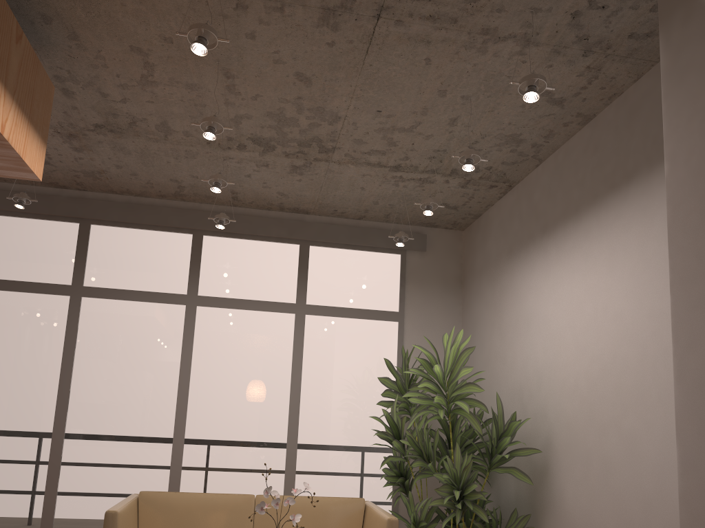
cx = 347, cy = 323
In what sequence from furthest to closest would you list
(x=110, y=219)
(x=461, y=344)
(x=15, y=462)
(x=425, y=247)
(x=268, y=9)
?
1. (x=425, y=247)
2. (x=110, y=219)
3. (x=15, y=462)
4. (x=461, y=344)
5. (x=268, y=9)

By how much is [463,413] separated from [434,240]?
2.47 metres

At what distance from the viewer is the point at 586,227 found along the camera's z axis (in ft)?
12.9

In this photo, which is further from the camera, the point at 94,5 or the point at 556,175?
the point at 556,175

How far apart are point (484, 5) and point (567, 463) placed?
2.75 metres

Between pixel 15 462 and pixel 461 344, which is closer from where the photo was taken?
pixel 461 344

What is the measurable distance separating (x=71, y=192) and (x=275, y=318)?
2219mm

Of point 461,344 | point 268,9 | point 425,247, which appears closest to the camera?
point 268,9

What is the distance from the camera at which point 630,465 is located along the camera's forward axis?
3.30m

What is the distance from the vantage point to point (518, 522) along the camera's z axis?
4.18 metres

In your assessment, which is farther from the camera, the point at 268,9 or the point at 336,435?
the point at 336,435

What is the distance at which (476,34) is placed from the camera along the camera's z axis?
10.4 ft

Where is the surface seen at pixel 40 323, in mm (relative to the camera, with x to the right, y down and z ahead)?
(-2740, 5, 5421)

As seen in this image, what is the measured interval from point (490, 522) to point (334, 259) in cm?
283

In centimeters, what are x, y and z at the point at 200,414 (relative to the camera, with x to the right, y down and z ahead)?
(-134, 83, 553)

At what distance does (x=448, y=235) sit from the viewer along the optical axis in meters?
6.22

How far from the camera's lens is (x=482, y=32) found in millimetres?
3148

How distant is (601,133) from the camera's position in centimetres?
383

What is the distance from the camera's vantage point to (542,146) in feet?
14.3

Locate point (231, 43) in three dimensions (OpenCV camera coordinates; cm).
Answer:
(-64, -154, 334)

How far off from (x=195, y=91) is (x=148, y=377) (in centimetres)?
270

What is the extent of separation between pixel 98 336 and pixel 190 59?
9.51 ft

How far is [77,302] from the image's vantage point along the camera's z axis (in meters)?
5.49
